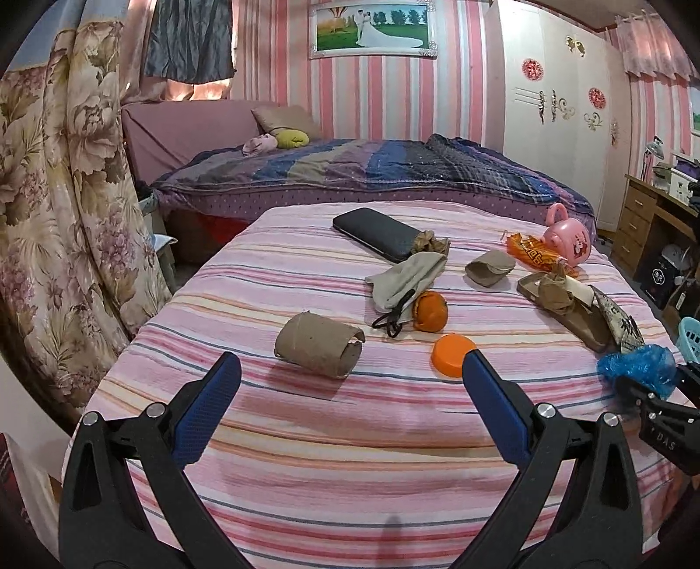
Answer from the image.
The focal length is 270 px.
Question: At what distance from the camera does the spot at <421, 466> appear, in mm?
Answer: 134mm, roughly.

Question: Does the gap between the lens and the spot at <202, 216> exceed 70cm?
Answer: Yes.

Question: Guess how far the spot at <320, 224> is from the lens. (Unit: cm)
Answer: The depth is 44.8cm.

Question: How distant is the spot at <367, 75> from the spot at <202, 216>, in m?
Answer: The distance is about 2.279m.

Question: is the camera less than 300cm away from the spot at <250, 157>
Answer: Yes.

